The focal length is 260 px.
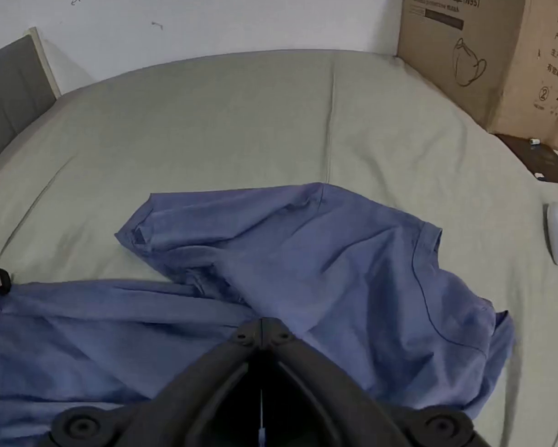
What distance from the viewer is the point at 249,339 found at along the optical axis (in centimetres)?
9.1

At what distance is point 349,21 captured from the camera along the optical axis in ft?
2.432

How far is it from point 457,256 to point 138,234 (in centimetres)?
35.6

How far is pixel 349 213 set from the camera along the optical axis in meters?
0.271

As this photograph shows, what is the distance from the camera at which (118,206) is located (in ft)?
1.016

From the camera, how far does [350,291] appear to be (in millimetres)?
216

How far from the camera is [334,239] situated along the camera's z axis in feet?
0.827

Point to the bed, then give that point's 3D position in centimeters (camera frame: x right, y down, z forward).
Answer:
(360,147), at (12.5, -11.4, 37.4)

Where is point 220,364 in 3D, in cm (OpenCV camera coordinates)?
(-1.8, 4.6, 7.5)

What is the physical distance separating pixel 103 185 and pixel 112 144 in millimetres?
135

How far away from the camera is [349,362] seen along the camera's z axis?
18.1 centimetres

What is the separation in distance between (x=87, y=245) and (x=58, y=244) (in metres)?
0.060

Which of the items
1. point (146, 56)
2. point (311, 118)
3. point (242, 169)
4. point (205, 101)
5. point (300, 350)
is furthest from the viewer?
point (146, 56)

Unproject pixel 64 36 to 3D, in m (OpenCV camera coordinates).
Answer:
(-0.872, -0.776, 0.622)

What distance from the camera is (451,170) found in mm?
344

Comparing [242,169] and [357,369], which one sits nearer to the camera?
[357,369]

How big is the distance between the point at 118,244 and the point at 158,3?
0.924 metres

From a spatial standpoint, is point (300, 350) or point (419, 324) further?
point (419, 324)
